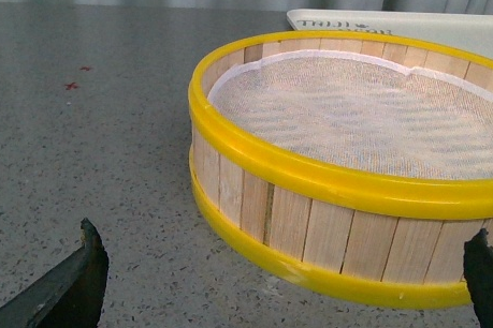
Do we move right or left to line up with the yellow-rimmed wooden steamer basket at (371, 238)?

Right

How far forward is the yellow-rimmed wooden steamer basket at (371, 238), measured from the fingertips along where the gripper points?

About 61 mm

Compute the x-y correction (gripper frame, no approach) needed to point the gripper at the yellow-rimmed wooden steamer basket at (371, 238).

Right by 44 mm; down by 46 mm

